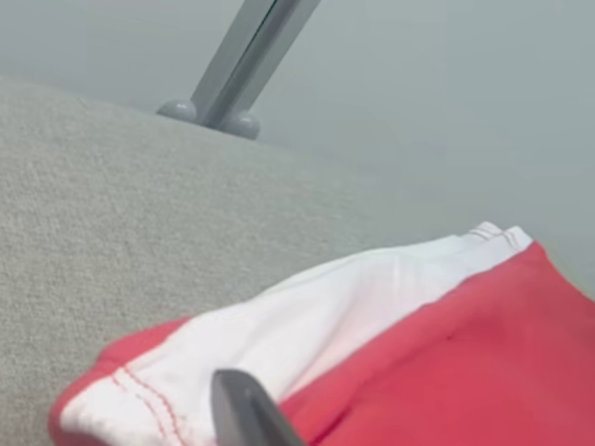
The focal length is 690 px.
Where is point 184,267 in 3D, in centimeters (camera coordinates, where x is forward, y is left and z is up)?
(23.8, 3.7, -1.4)

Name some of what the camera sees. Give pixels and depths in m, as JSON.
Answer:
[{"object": "garment", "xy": [524, 439], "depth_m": 0.239}]

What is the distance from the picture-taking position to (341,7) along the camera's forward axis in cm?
69.2

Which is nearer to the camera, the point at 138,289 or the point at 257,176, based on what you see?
the point at 138,289

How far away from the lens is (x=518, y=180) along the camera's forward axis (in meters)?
0.956

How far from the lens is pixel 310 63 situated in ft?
2.362

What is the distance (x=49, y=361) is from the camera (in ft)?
0.557

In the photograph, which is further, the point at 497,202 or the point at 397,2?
the point at 497,202

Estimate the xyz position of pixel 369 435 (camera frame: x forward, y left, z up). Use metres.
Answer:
(0.195, -0.020, -0.058)

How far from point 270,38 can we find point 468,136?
0.945 feet

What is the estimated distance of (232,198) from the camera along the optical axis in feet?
0.998

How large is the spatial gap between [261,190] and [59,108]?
98 millimetres

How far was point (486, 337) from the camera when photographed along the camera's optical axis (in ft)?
0.900

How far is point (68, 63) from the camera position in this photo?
0.593 m

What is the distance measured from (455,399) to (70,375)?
0.125m

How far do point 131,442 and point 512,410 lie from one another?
16.7 centimetres

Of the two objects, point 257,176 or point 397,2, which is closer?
point 257,176

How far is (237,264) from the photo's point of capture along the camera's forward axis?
258 millimetres
